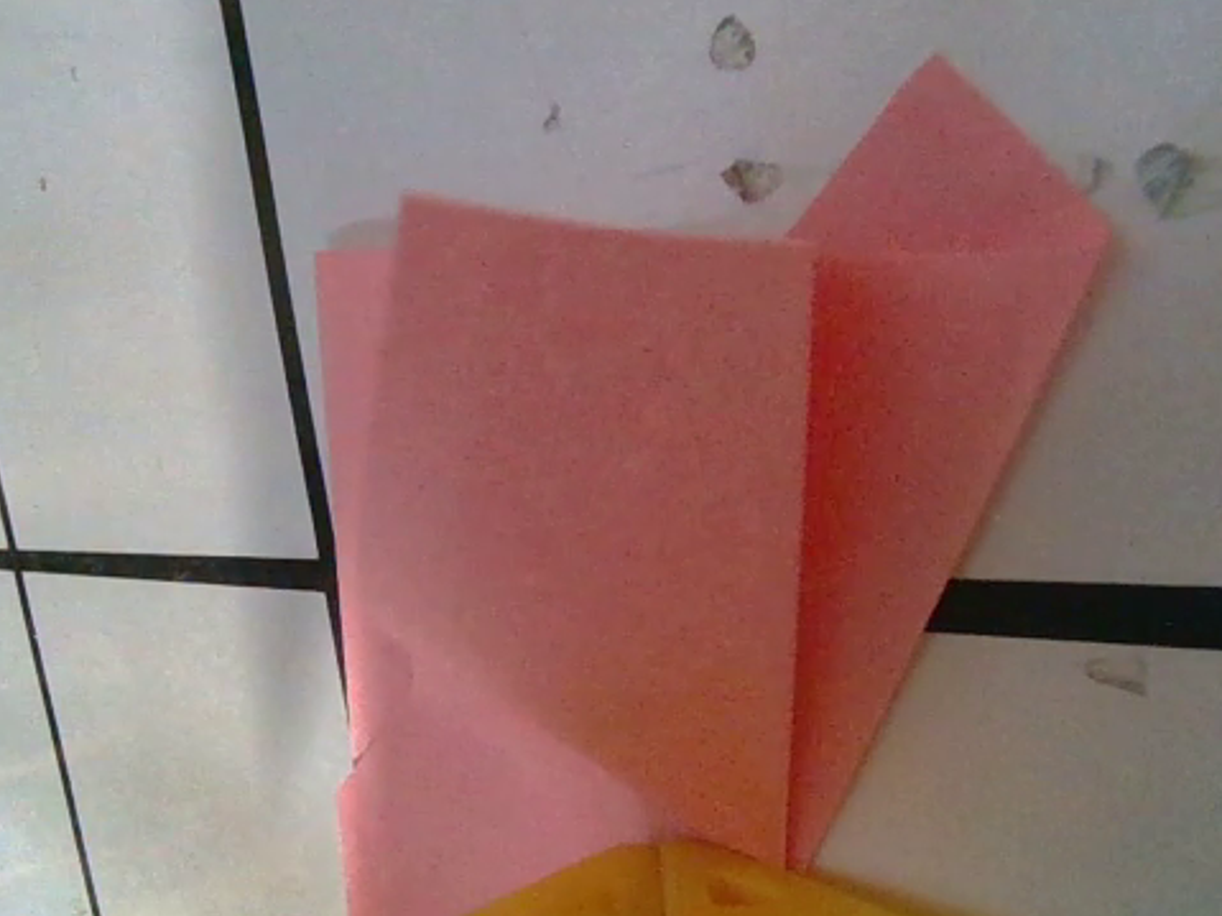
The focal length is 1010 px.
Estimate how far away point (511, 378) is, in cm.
9.0
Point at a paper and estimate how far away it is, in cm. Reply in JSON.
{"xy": [662, 483], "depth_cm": 8.2}
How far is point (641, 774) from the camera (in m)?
0.09
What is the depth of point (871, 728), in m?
0.08
